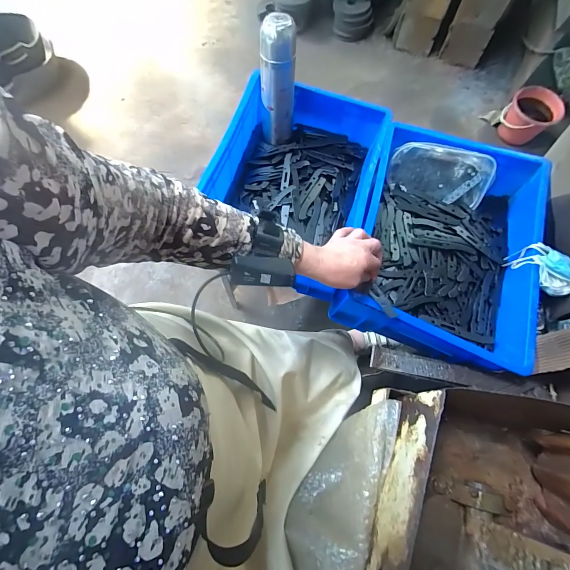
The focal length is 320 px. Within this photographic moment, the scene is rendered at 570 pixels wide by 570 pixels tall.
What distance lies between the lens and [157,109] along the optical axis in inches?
65.64

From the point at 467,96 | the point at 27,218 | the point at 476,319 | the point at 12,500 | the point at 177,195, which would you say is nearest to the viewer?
the point at 12,500

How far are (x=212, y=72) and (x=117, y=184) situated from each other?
194.9 cm

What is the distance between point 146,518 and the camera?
0.160m

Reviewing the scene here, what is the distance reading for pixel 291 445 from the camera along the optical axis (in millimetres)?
574

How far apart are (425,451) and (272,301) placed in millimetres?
877

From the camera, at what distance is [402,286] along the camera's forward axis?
0.610 meters

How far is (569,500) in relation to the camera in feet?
1.492

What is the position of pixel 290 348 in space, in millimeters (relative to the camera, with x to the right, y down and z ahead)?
(8, 105, 530)

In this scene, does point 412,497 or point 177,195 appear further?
point 412,497

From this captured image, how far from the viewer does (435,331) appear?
0.497 meters

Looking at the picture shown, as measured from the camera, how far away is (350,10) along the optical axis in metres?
1.806

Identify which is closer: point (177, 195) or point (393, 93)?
point (177, 195)

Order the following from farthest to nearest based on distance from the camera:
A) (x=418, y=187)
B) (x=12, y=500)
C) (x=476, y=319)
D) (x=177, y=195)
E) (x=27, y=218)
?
1. (x=418, y=187)
2. (x=476, y=319)
3. (x=177, y=195)
4. (x=27, y=218)
5. (x=12, y=500)

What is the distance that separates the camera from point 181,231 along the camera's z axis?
33.3cm

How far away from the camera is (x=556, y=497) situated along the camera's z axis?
1.587 feet

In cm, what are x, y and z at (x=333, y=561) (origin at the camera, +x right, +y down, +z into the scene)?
(6.3, 36.2, 41.8)

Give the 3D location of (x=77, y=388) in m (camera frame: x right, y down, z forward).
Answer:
(-0.099, 0.049, 0.151)

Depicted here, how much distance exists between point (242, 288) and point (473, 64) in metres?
1.759

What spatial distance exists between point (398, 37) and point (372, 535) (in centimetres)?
230.4

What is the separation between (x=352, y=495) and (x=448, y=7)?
7.221ft

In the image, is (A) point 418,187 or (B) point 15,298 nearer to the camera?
(B) point 15,298

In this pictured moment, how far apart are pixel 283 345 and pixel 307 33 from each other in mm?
2066
